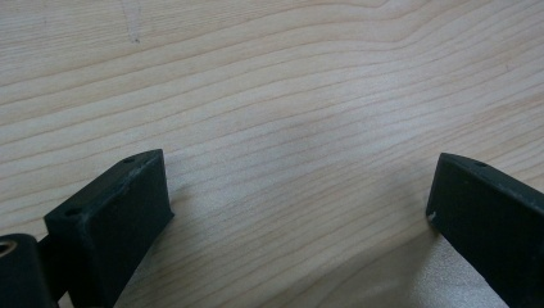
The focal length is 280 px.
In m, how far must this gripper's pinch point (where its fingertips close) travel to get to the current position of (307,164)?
0.009

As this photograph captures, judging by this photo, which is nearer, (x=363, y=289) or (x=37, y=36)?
(x=363, y=289)

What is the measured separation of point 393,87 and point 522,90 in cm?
5.7

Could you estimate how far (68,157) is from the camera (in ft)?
0.351

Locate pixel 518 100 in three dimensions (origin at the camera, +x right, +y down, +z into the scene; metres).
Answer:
(0.106, -0.023, 0.119)

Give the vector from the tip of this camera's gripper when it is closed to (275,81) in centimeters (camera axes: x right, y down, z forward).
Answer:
(-0.8, -3.9, 0.9)

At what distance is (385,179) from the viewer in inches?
4.08

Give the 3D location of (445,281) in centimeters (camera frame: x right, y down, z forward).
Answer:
(5.6, 4.1, 8.9)

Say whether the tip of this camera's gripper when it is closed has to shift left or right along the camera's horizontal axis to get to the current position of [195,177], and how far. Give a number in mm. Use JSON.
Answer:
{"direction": "left", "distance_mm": 38}

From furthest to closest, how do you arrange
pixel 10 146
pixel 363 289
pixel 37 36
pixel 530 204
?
pixel 37 36 → pixel 10 146 → pixel 363 289 → pixel 530 204

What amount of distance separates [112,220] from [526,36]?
190mm

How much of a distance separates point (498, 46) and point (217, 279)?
16.2 cm

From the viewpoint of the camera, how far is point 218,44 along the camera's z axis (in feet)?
0.432

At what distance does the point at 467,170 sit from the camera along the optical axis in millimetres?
73

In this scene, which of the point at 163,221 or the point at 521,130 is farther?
the point at 521,130

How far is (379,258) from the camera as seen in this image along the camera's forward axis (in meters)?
0.092

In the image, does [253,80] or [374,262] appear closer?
[374,262]

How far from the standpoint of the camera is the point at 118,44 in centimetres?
13.1

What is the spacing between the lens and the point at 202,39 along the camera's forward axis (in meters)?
0.133

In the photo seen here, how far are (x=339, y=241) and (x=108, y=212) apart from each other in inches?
2.74

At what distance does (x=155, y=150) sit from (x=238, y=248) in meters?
0.041

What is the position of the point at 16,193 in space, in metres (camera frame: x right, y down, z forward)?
(-0.093, 0.014, 0.101)

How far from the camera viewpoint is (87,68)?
0.410ft

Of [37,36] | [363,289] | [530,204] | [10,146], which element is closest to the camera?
[530,204]

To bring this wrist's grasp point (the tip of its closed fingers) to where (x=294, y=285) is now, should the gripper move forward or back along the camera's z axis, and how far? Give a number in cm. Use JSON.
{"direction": "back", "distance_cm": 2.5}

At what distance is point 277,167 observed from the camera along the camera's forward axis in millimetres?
105

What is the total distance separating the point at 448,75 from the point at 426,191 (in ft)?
0.194
